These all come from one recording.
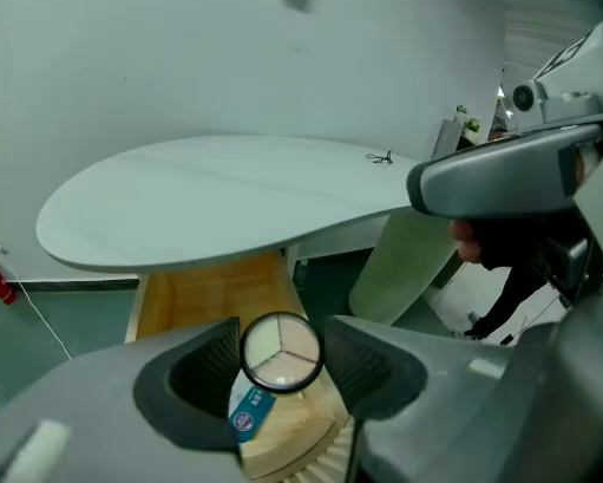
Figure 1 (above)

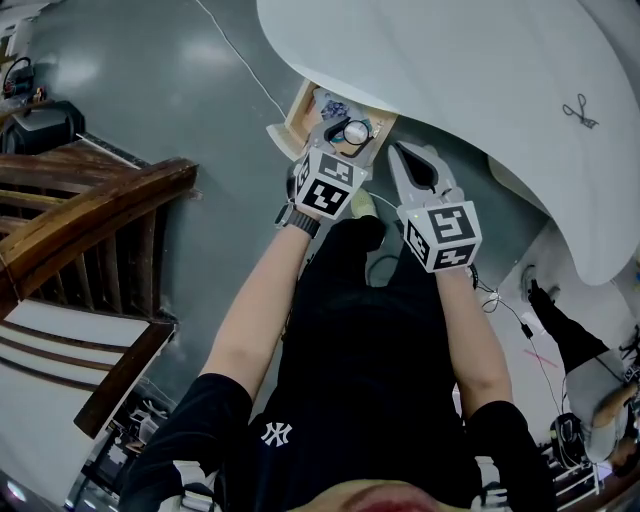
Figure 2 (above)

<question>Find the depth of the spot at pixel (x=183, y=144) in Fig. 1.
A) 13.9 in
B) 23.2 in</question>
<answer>A)</answer>
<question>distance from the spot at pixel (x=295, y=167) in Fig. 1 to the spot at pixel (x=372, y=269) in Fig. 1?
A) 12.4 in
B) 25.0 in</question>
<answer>B)</answer>
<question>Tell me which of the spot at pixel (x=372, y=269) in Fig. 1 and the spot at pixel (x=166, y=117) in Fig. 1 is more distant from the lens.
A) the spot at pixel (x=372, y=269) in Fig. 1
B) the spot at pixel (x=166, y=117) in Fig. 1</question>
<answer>A)</answer>
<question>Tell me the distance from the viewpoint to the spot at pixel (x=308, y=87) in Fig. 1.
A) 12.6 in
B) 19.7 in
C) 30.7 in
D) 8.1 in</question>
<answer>B)</answer>
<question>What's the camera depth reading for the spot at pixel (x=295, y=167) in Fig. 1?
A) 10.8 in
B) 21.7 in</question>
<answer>A)</answer>
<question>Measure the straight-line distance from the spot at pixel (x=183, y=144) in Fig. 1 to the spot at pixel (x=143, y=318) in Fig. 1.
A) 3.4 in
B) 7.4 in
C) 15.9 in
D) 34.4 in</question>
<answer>C)</answer>
